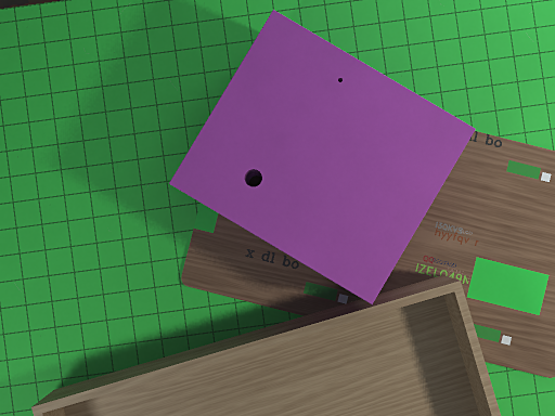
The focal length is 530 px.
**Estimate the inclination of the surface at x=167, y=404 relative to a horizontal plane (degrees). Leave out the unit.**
0

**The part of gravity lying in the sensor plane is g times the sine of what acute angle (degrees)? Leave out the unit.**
1

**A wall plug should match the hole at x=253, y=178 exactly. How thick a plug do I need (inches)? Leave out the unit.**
0.6

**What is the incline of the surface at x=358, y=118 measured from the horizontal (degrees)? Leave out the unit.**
0

